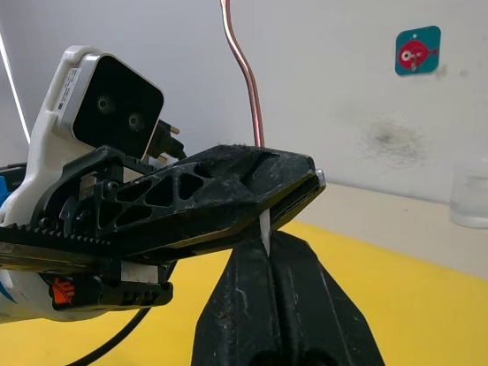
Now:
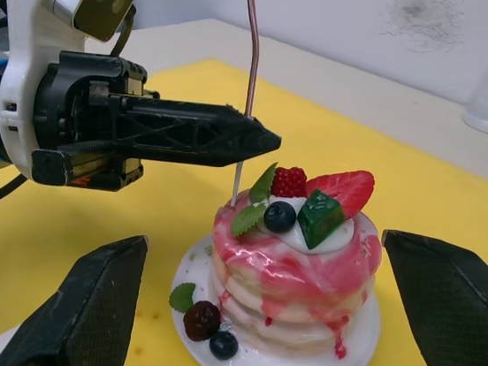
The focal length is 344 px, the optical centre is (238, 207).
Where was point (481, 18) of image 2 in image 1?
[438, 137]
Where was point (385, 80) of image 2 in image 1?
[377, 194]
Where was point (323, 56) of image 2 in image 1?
hidden
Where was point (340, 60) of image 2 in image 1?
[337, 183]
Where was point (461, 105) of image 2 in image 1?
[448, 205]
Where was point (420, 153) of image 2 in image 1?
[408, 257]
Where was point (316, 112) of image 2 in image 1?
[314, 234]
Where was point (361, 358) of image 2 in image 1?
out of view
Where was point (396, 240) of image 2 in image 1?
on the gripper
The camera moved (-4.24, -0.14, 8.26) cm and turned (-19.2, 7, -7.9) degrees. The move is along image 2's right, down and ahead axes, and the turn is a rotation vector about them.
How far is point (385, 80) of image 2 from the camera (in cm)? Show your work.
In image 1: (377, 194)
Lens distortion: small
With the camera's turn undone = (377, 194) rotated by (19.2, -7, 7.9) degrees = (345, 93)
Shift in x = 345 − 385 = -40 px
Pixels from centre = 345 − 238 = 107 px
Depth = (focal length × move right − pixels from centre × move ahead) / shift = (344 × (-4.24) − 107 × 8.26) / (-40) = (-1458.56 − 883.82) / (-40) = -2342.38 / (-40) = 58.6 cm
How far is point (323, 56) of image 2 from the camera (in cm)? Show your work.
In image 1: hidden, so can't triangulate
Depth ≈ 66.7 cm
